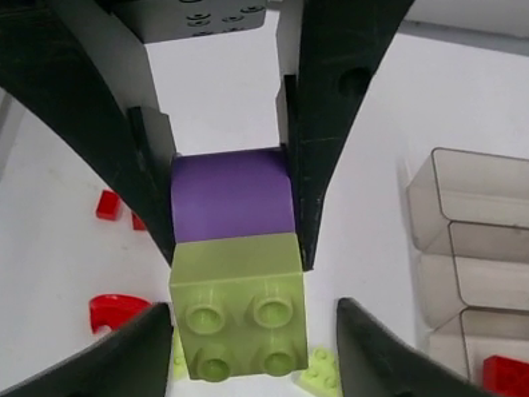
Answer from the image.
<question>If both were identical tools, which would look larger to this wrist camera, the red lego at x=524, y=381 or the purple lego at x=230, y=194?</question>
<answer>the purple lego</answer>
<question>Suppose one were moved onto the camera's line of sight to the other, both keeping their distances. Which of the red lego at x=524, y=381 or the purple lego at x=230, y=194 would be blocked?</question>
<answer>the red lego</answer>
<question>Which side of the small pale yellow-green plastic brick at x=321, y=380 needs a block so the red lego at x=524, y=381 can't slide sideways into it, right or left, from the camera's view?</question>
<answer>right</answer>
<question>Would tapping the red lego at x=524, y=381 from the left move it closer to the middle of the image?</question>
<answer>no</answer>
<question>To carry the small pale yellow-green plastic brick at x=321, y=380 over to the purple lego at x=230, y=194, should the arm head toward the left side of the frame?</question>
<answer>yes</answer>
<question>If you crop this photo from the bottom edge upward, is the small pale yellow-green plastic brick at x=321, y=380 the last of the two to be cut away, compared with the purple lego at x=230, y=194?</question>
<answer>no</answer>
